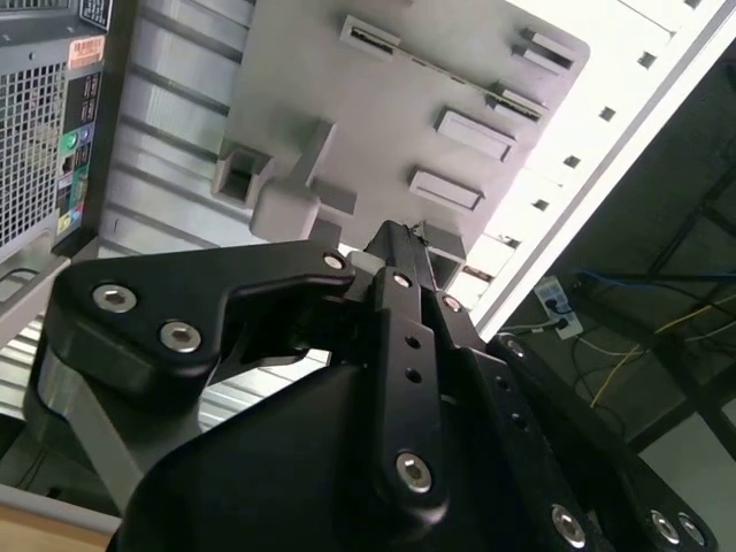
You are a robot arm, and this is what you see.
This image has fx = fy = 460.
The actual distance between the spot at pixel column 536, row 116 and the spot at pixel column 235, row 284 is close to 28.1 cm.
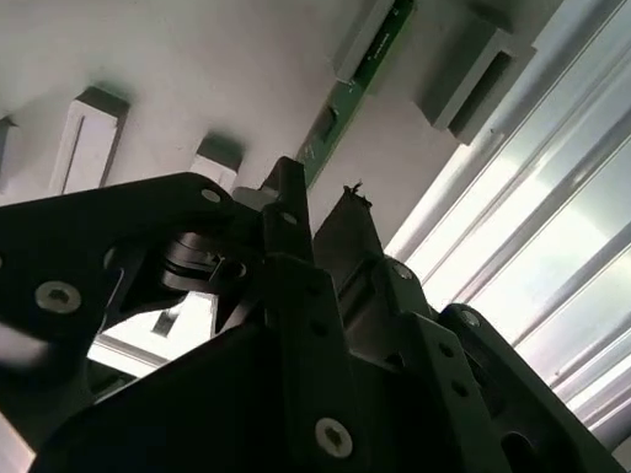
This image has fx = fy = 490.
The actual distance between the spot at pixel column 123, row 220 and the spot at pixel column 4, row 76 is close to 13.0 cm.
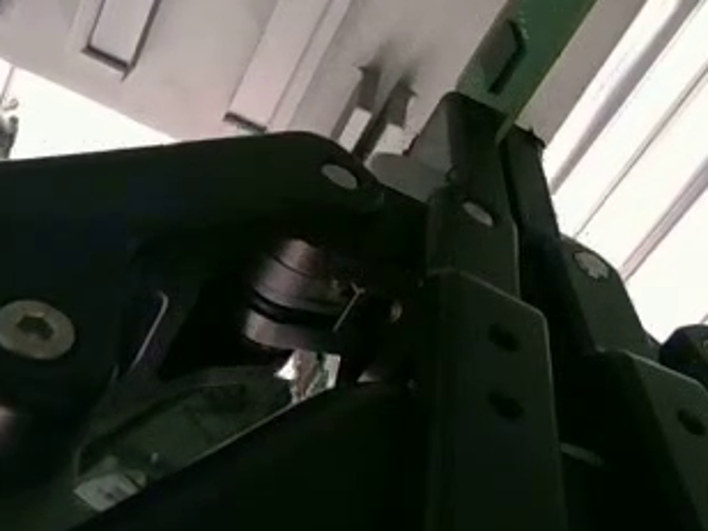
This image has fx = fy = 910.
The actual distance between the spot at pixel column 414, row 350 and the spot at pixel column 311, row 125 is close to 18.8 cm.
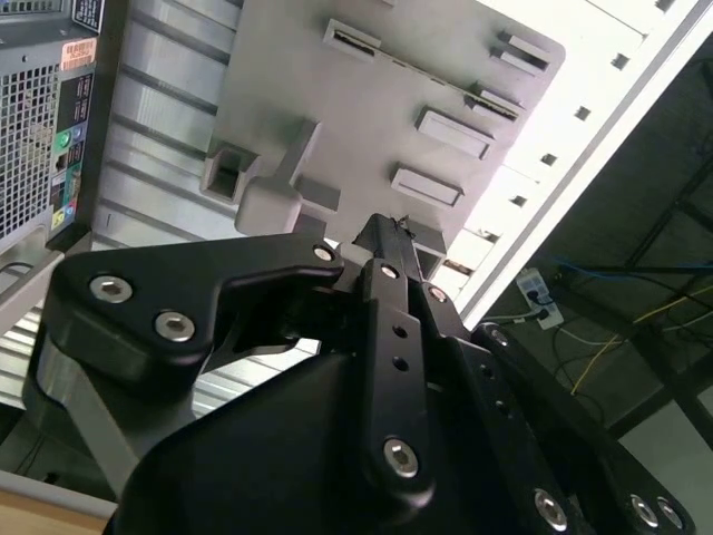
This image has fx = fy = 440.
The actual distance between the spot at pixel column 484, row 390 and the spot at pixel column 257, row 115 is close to 30.0 cm.
